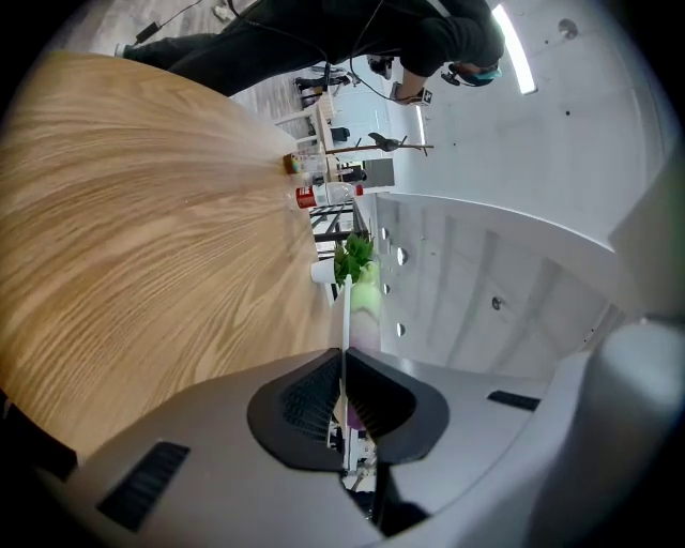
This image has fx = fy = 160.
Input: Less than 2 metres from the camera: is that where the spot at <444, 255> is? Yes or no?
Output: No.
Input: which is nearer, the spot at <422, 185> or the spot at <443, 135>
Output: The spot at <443, 135> is closer.
Input: What's the depth of the spot at <385, 188> in this frame?
Output: It's roughly 4.77 metres from the lens.
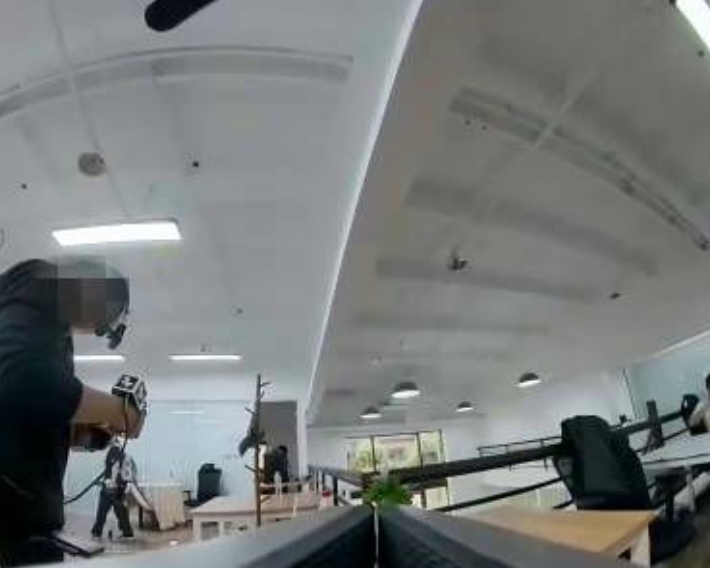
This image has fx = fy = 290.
Input: Less than 6 metres from the camera: is that where the spot at <402, 261> is? Yes or no?
Output: Yes.
Input: which is nearer, the spot at <247, 234> or the spot at <423, 333>
Output: The spot at <247, 234> is closer.
Input: What's the depth of the spot at <597, 292> in this frame?
Output: It's roughly 4.68 metres from the lens.
